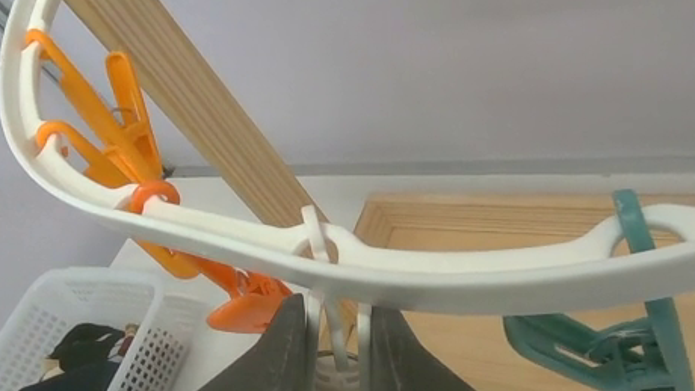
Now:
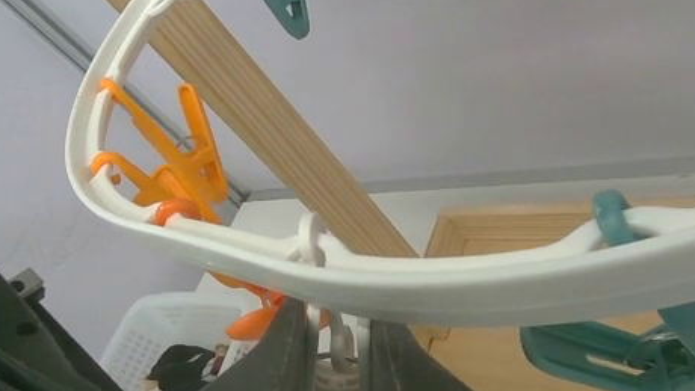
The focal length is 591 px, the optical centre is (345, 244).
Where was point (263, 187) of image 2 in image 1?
[186, 164]
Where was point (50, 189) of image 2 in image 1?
out of view
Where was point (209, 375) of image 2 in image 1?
[116, 355]
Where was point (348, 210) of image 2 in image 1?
[272, 190]
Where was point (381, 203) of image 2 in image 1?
[307, 187]
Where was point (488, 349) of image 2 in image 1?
hidden
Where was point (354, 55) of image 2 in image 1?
[289, 28]
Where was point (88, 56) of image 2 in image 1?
out of view
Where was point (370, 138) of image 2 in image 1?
[302, 117]
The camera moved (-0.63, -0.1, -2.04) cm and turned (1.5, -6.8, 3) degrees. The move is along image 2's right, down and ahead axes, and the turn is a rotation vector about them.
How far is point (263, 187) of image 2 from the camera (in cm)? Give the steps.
Match in image 1: (186, 164)
Lens distortion: small
Without the rotation = (186, 164) rotated by (-1.5, 6.8, -3) degrees = (256, 188)
Disparity in x = 256 - 263 = -7 px, too small to triangulate
Estimated depth ≈ 103.9 cm
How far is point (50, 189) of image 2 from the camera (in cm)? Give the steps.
Match in image 1: out of view, so can't triangulate
Estimated depth ≈ 84.9 cm
